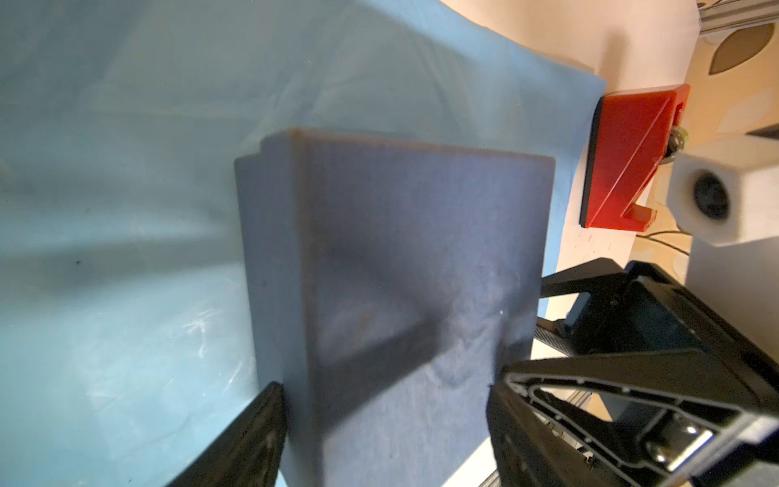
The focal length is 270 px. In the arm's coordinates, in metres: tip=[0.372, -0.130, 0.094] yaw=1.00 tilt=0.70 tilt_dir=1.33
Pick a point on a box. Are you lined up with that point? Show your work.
Box: at (412, 261)
Spot straight below the gripper: (388, 395)
Gap right in the picture: about 0.012 m
Gap up in the picture: about 0.042 m
Picture right, in the arm's axes = (cos(yaw), sin(yaw)) = (cos(1.00), sin(1.00)) = (0.540, 0.841)
Picture up, in the arm's axes = (-sin(yaw), cos(yaw)) = (-0.841, 0.540)
Move = gap right * picture right + gap up * picture up = 0.012 * (0.540, 0.841) + 0.042 * (-0.841, 0.540) = (-0.029, 0.033) m
Target = tip + move = (0.372, -0.130) + (-0.029, 0.033) = (0.343, -0.097) m
Length of the move = sqrt((-0.029)^2 + 0.033^2) = 0.044 m
Lined up (within 0.02 m)? 0.044 >= 0.02, so no
